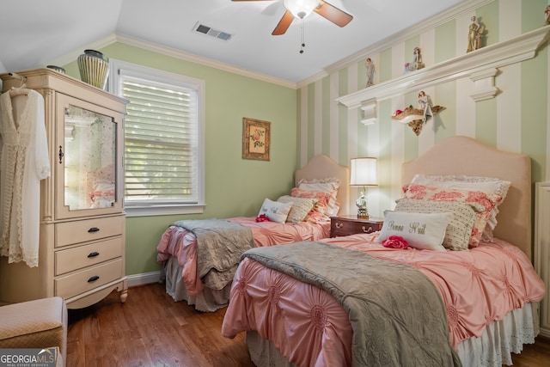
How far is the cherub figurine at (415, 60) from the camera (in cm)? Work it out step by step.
Edges: (414, 47), (414, 70)
Actual span: about 23.4 cm
Apparent span = 70 - 47 = 23 px
Focal length: about 280 px
Distance from the camera = focal length * actual span / apparent span = 280 * 23.4 / 23 = 284.9 cm
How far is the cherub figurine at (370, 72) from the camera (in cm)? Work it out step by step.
Edges: (369, 57), (370, 86)
Actual span: about 33.1 cm
Apparent span = sqrt((370 - 369)^2 + (86 - 57)^2) = 29 px
Distance from the camera = focal length * actual span / apparent span = 280 * 33.1 / 29 = 319.6 cm
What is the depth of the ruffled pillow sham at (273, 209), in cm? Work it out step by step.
Edges: (260, 207), (289, 213)
Actual span: about 33.1 cm
Apparent span = sqrt((289 - 260)^2 + (213 - 207)^2) = 30 px
Distance from the camera = focal length * actual span / apparent span = 280 * 33.1 / 30 = 308.9 cm
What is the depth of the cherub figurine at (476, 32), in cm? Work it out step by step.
Edges: (475, 16), (471, 51)
Actual span: about 30.7 cm
Apparent span = sqrt((475 - 471)^2 + (51 - 16)^2) = 35 px
Distance from the camera = focal length * actual span / apparent span = 280 * 30.7 / 35 = 245.6 cm
